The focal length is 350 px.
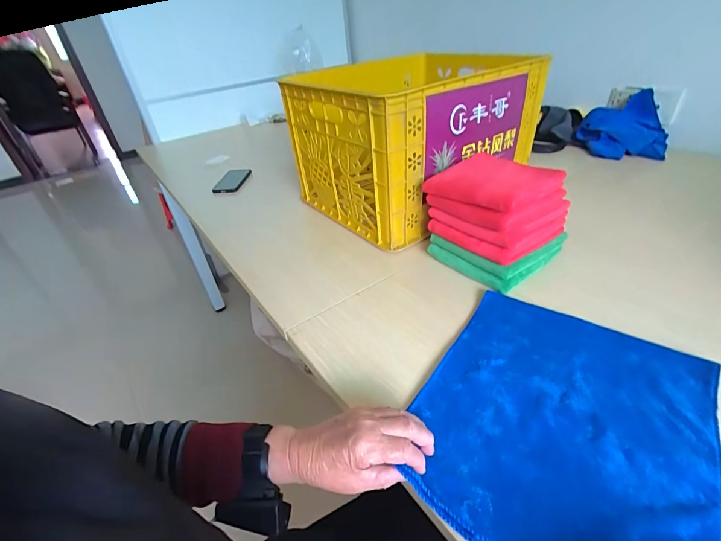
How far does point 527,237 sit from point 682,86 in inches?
43.14

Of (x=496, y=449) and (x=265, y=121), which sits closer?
(x=496, y=449)

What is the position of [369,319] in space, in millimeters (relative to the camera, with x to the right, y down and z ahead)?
(14, 78, 563)

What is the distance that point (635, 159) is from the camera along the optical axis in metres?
1.047

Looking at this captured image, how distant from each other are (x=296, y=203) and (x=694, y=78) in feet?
4.278

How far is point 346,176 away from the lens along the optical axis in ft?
2.356

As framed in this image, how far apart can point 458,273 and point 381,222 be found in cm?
18.0

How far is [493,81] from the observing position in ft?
2.251

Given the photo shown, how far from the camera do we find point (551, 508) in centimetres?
31.5

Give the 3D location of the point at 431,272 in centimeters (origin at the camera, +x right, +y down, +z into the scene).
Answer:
(13.0, 0.2, 64.5)

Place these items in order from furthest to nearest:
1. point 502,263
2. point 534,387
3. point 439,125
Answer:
point 439,125, point 502,263, point 534,387

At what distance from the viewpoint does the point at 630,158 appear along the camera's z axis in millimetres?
1052

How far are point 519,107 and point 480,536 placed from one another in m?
0.787

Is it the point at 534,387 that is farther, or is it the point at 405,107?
the point at 405,107

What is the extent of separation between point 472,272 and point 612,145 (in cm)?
85.5

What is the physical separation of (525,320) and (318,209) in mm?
577

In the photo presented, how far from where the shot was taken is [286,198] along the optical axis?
107.7 centimetres

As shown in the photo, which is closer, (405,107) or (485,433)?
(485,433)

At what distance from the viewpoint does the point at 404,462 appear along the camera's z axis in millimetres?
326

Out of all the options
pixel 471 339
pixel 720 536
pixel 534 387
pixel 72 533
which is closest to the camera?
pixel 72 533

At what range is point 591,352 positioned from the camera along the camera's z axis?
0.454 meters

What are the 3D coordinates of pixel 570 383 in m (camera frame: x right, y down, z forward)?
(0.251, 0.135, 0.421)

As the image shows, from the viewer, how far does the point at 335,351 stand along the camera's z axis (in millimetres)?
511
